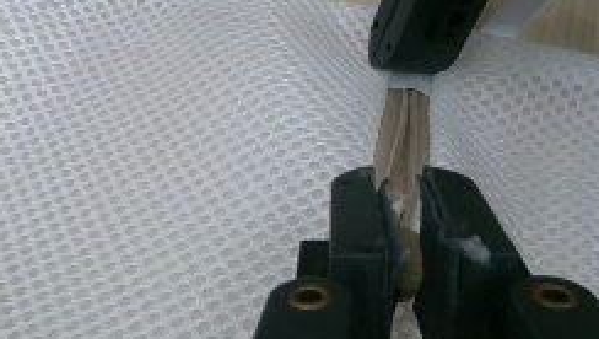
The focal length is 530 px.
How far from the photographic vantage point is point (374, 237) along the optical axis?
0.245ft

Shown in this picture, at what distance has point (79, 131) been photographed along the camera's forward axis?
167mm

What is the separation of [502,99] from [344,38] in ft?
0.182

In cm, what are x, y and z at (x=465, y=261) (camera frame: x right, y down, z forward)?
(2.3, 1.3, 7.2)

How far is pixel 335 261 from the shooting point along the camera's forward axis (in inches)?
2.84

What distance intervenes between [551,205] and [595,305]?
8.8cm

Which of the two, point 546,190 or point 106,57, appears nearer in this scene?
point 546,190

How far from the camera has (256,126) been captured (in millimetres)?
164

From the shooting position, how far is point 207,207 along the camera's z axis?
15.3 cm

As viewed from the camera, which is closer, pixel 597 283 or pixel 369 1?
pixel 597 283

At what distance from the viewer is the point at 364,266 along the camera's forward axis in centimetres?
7.2

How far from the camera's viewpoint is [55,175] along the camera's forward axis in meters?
0.161

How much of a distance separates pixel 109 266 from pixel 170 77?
0.208 feet

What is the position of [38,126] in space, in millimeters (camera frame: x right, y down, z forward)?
(-78, -13, 168)

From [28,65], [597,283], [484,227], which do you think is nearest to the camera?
[484,227]

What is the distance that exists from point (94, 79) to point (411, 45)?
0.100 meters

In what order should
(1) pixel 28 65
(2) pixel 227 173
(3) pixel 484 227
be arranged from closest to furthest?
(3) pixel 484 227 < (2) pixel 227 173 < (1) pixel 28 65

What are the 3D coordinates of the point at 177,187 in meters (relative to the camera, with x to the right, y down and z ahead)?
(-0.034, 0.005, 0.157)

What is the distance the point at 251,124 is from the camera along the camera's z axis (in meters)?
0.165

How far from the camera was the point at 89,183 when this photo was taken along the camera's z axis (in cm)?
15.9

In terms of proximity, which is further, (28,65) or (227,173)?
(28,65)

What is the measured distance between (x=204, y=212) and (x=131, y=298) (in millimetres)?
29
